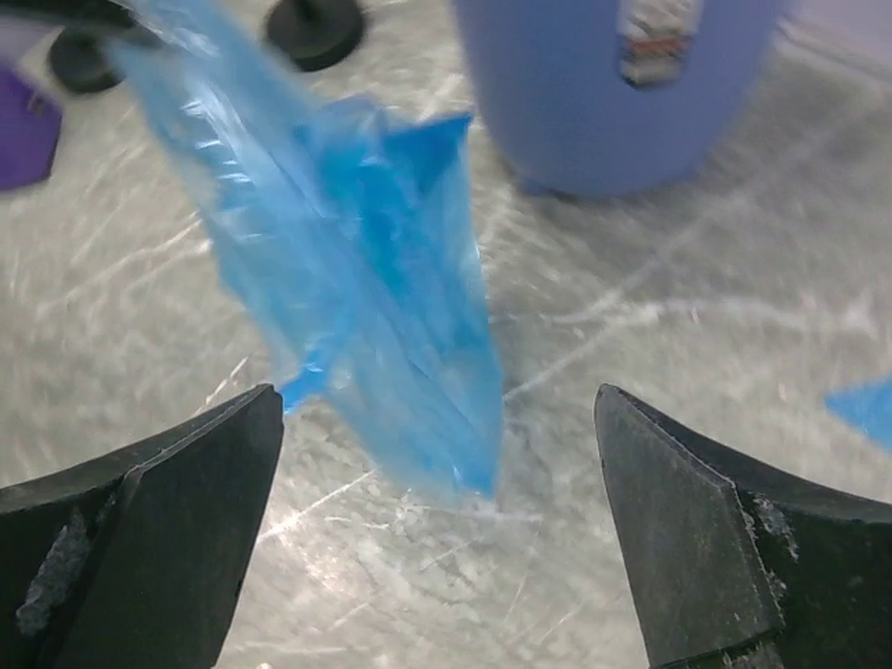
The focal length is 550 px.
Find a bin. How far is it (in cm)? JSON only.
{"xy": [613, 84], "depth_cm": 29.9}
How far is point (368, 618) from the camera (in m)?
0.36
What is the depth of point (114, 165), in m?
0.54
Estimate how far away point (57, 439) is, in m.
0.44
